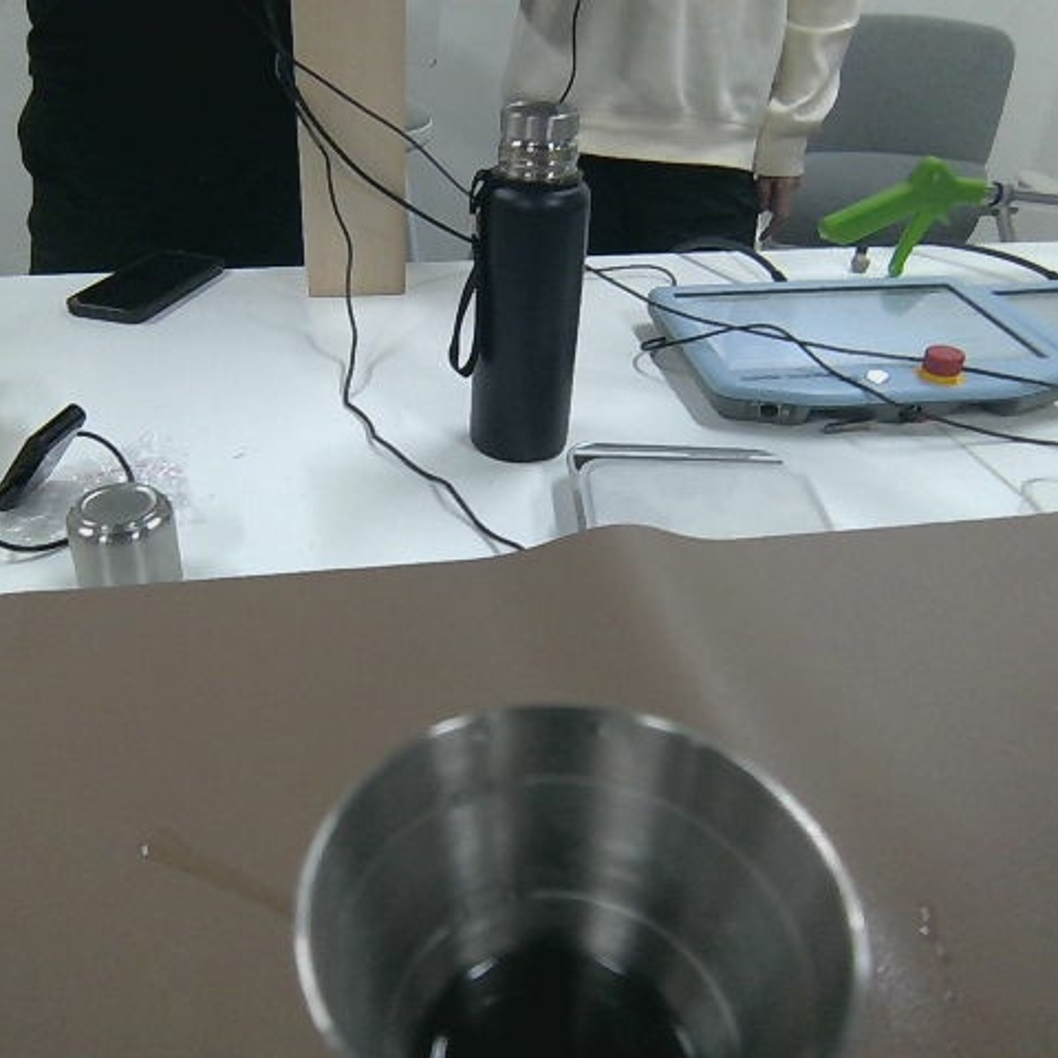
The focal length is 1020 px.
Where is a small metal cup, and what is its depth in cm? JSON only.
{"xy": [124, 541], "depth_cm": 54.5}
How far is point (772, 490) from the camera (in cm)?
62.6
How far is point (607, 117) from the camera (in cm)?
125.0
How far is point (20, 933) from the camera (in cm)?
28.0
